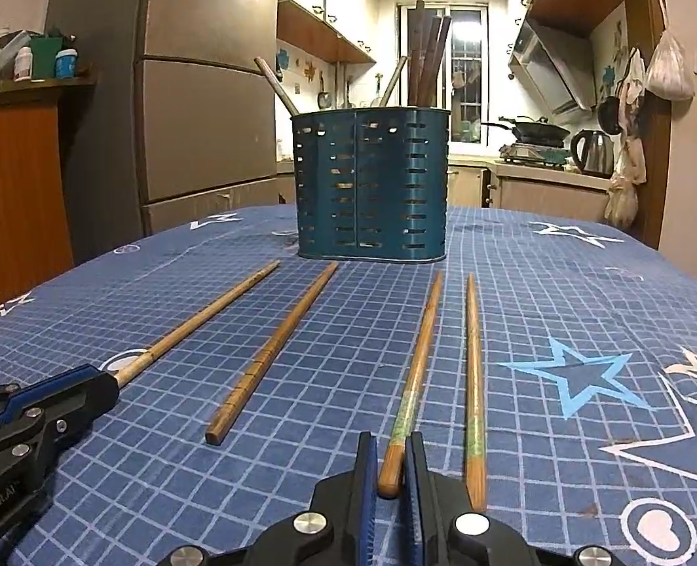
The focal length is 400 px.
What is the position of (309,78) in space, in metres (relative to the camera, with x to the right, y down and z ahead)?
(-0.328, -1.591, 2.849)

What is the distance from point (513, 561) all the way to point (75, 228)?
125.4 cm

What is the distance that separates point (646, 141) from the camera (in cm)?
105.9

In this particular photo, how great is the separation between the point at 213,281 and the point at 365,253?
0.454 feet

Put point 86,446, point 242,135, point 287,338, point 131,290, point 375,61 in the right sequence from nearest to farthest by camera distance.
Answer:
point 86,446
point 287,338
point 131,290
point 242,135
point 375,61

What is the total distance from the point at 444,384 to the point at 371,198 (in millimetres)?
223

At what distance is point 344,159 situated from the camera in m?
0.352

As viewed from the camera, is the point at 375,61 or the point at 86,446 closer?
the point at 86,446

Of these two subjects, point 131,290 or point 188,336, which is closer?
point 188,336

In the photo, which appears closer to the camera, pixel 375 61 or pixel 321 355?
pixel 321 355

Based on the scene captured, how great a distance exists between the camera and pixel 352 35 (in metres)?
2.507

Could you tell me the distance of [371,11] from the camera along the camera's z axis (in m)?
2.827

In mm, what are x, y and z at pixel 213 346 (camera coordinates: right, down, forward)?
(-76, 34, 217)

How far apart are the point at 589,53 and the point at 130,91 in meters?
2.148

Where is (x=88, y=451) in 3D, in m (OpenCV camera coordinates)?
(-0.109, 0.063, 0.130)

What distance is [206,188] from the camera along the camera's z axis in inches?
39.49

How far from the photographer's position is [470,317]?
0.760 ft

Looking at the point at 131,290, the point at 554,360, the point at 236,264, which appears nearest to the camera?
the point at 554,360

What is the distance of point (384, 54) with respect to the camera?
10.296 ft

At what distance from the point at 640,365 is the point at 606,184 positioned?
1.503m

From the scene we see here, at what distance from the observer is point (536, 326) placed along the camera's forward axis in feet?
0.729

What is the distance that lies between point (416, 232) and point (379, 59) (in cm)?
340.7

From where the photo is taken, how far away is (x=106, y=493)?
10.9 cm
